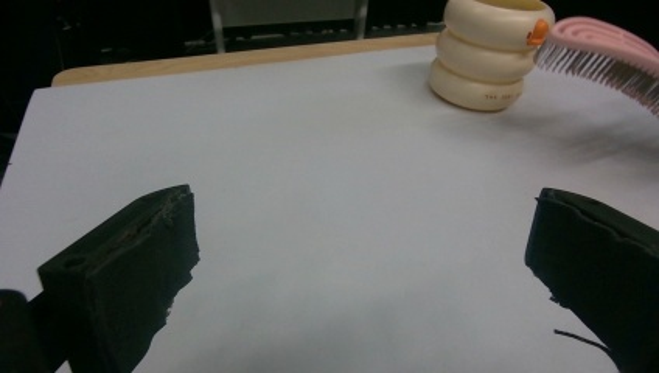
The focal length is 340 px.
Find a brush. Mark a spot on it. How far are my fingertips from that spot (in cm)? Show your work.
Where the fingertips would meet: at (358, 209), depth ~ 11.4 cm
Brush: at (594, 50), depth ~ 25.2 cm
Forward = object depth - fingertip depth = 25.2 - 11.4 = 13.8 cm
Right of the fingertips ~ 19.0 cm
Down from the fingertips ~ -11.0 cm
Distance = sqrt(forward**2 + right**2 + down**2) = sqrt(13.8**2 + 19.0**2 + (-11.0)**2) = 25.9 cm
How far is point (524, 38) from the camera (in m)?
0.302
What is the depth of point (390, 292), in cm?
19.4
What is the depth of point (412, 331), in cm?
17.8
